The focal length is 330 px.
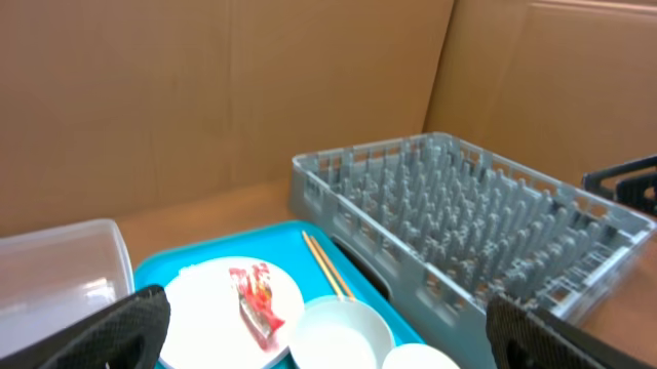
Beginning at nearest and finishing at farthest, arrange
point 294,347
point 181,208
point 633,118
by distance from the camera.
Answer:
point 294,347 → point 181,208 → point 633,118

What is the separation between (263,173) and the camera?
0.766 metres

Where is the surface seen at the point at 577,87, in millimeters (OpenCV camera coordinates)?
(585, -231, 778)

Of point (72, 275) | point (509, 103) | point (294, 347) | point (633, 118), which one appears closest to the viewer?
point (294, 347)

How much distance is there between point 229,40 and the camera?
1.934 feet

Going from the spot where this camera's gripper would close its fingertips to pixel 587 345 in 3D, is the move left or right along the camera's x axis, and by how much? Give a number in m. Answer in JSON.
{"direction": "right", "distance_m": 0.050}

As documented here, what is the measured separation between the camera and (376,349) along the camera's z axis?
0.408 metres

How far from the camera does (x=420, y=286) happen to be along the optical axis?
437mm

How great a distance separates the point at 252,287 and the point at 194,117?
33.9 centimetres

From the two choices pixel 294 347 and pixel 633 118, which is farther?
pixel 633 118

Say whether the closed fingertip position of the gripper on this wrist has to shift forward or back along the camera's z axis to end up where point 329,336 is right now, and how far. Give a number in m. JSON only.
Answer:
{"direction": "forward", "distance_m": 0.327}

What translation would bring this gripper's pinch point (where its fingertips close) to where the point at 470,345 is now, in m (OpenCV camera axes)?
(0.166, 0.154, 0.291)

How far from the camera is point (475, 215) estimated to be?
74.9 centimetres

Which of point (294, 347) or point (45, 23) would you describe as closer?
point (294, 347)

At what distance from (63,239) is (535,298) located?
2.174ft

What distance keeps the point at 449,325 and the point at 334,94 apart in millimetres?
560

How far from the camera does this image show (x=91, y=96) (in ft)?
1.647

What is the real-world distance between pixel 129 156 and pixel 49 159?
0.353 feet

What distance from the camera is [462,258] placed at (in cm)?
59.2

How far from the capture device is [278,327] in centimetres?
39.3

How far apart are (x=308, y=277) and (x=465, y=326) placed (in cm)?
23.4

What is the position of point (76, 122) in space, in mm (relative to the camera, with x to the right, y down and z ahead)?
(-387, -96, 504)

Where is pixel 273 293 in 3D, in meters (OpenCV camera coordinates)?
(-0.079, 0.152, 0.467)

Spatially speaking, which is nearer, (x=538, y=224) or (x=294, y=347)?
(x=294, y=347)

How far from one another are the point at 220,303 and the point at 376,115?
0.655 m

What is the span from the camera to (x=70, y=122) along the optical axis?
0.500 m

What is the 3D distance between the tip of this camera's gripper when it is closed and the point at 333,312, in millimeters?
360
